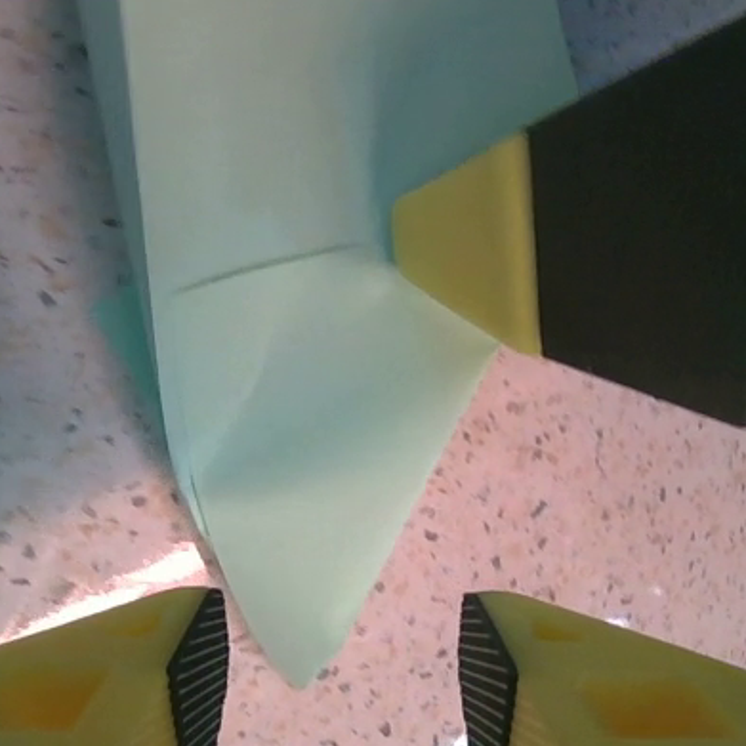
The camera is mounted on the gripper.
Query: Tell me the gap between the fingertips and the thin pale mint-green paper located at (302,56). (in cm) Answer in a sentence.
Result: From the fingertips, the distance to the thin pale mint-green paper located at (302,56) comes to 10.7 centimetres.
